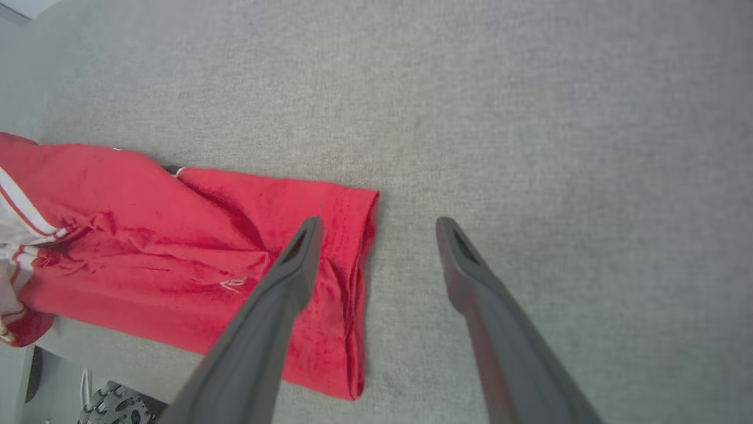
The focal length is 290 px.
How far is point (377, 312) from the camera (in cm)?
15.9
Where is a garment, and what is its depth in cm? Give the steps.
Location: (145, 249)
Edges: (168, 343), (196, 168)
Span in the image = √((196 - 168)² + (343 - 168)²) = 177 px
Actual span ≈ 12.6 cm
Distance from the camera = focal length × actual span / span in the image = 290 × 12.6 / 177 = 20.6 cm
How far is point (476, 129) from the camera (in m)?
0.15
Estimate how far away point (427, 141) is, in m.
0.16
